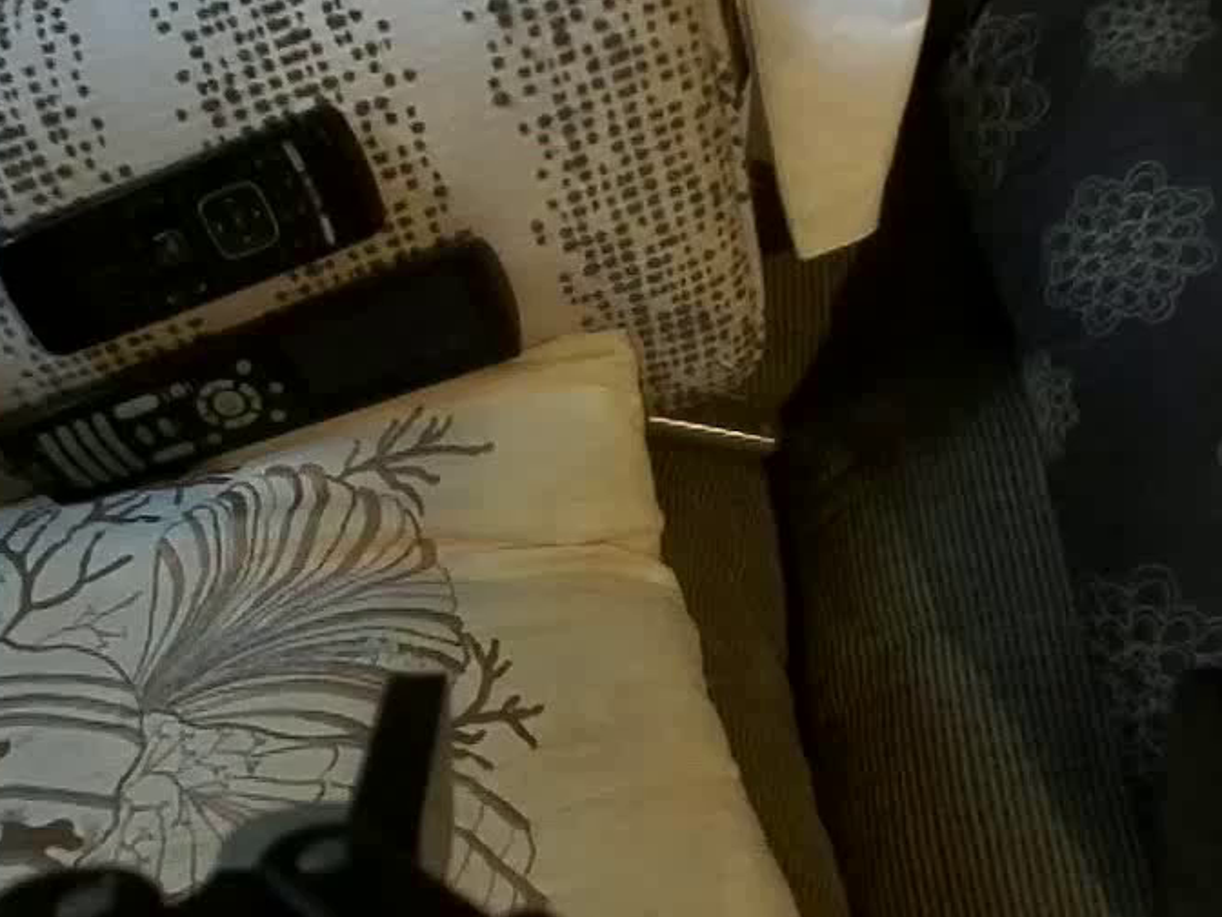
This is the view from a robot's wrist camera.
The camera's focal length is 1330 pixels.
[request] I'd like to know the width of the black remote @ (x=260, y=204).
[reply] Probably around 5.2 cm.
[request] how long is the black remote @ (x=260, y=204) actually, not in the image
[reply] It measures roughly 15.7 cm.
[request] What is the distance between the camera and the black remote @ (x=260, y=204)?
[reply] Maybe 52.3 cm.
